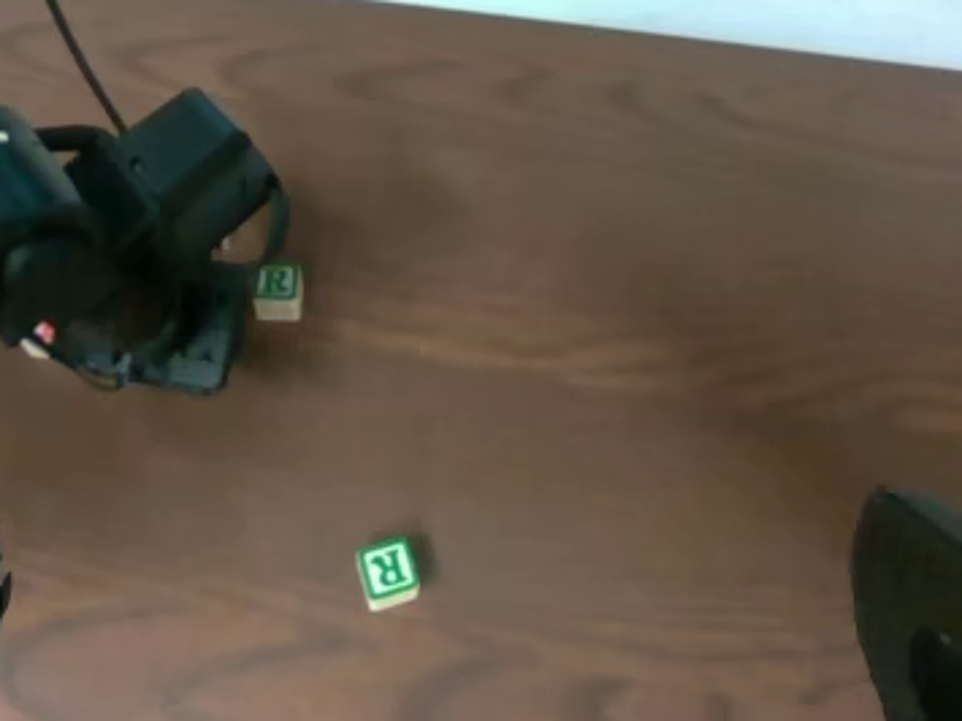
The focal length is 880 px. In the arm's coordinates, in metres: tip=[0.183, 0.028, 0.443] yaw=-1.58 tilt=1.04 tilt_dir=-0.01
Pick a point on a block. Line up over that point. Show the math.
Block: pixel (386, 559)
Where the gripper would land: below the picture
Offset right in the picture ~ -0.014 m
Offset up in the picture ~ 0.111 m
Picture right, in the arm's axes = (cos(yaw), sin(yaw)) = (cos(-1.58), sin(-1.58)) = (-0.009, -1.000)
Picture up, in the arm's axes = (-sin(yaw), cos(yaw)) = (1.000, -0.009)
Move = offset right * picture right + offset up * picture up = -0.014 * (-0.009, -1.000) + 0.111 * (1.000, -0.009) = (0.111, 0.013) m
New position = tip + move = (0.183, 0.028) + (0.111, 0.013) = (0.294, 0.041) m
Length of the move = sqrt(0.111**2 + 0.013**2) = 0.112 m
Lined up to begin with (within 0.02 m)? 0.112 >= 0.02, so no
